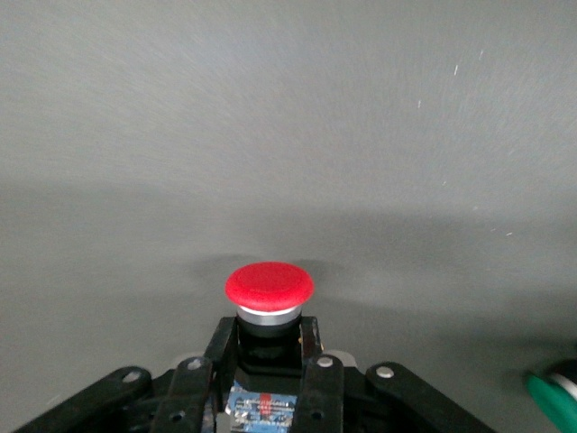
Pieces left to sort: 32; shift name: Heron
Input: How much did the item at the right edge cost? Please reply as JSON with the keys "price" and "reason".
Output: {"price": null, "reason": "The photo doesn't show what it cost, so I can't tell."}
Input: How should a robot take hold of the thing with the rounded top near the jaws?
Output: Grip it gently and evenly from both sides, below its rounded top.
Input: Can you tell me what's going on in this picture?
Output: A black gripper is at the bottom of the view with a round, red-topped object at its jaws, over a plain grey surface, and part of something green shows at the right edge.
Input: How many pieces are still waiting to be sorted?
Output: 32 pieces
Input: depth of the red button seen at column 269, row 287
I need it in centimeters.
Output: 14.2 cm
